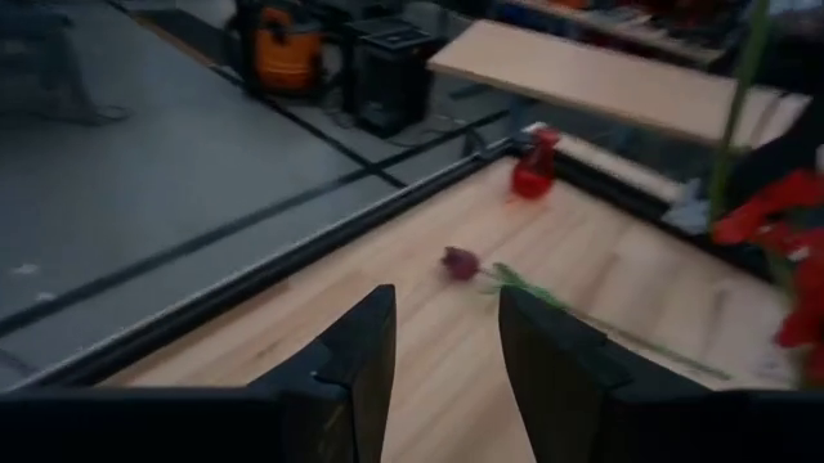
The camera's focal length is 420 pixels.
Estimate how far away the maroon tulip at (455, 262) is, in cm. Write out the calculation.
Real size ≈ 4.5 cm
Endpoints: (442, 257), (476, 271)
Size in pixels = √((476 − 442)² + (271 − 257)²) = 37 px
Distance from the camera = focal length × real size / size in pixels = 420 × 4.5 / 37 = 51.1 cm
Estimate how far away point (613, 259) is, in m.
0.583
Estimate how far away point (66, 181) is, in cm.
187.5
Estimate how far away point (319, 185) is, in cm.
214.3
